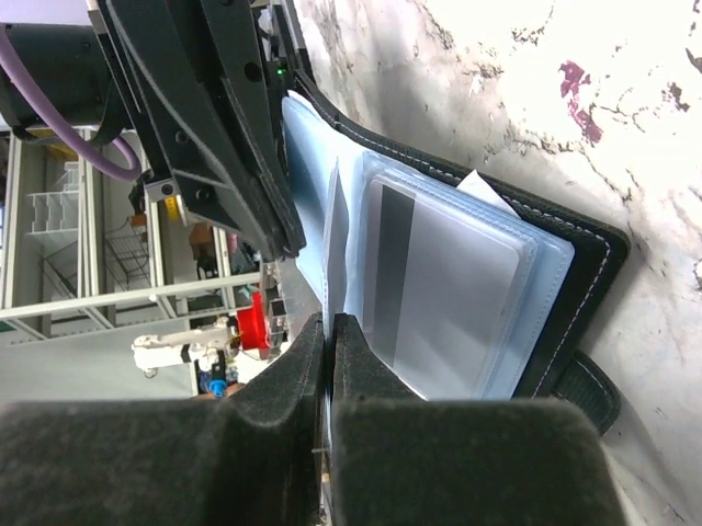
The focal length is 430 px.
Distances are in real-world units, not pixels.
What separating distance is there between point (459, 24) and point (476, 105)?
0.032 m

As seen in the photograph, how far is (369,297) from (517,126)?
0.266ft

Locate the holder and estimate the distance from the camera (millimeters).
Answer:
(587,269), 106 millimeters

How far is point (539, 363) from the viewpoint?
12.6 cm

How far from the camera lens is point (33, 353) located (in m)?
2.424

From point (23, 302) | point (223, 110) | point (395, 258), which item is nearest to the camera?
point (395, 258)

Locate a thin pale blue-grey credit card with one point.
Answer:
(336, 236)

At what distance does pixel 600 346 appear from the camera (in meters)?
0.120

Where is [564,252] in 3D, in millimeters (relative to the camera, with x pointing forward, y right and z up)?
(104, 51, 3)

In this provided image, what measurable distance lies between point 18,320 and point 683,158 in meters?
2.642

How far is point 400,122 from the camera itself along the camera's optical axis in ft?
0.732

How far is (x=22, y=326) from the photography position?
7.089 ft

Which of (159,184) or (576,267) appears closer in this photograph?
(576,267)

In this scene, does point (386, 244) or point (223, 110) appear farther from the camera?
point (223, 110)

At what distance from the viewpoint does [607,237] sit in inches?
4.06

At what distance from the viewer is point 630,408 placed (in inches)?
4.47

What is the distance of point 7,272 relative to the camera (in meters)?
2.036

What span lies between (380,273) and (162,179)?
135 millimetres

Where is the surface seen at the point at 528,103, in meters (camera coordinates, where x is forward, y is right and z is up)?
(0.133, 0.054, 0.051)
